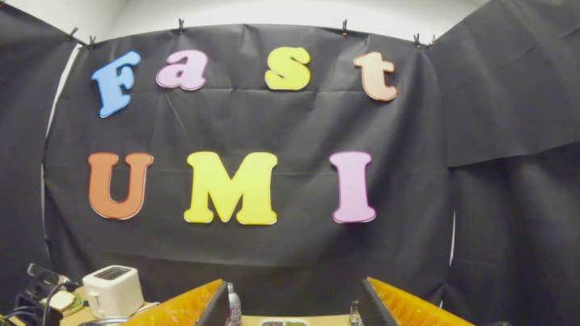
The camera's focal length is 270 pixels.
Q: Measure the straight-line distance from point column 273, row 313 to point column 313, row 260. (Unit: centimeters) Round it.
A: 30 centimeters
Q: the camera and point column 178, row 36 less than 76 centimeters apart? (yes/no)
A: No.
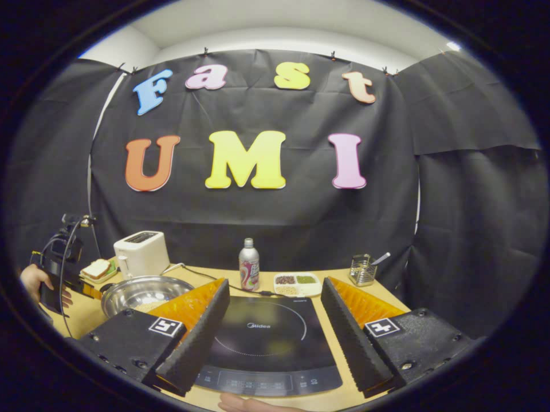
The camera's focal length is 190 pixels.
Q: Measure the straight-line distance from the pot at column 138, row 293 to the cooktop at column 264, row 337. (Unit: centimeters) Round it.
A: 38 centimeters
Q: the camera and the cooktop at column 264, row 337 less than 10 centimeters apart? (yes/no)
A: No.
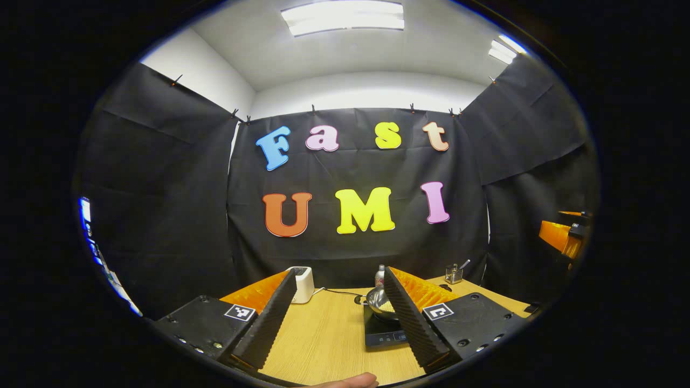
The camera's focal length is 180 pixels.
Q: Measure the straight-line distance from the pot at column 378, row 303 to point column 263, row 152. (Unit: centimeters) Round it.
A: 124 centimeters
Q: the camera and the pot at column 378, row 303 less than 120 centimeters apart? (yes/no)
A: Yes.
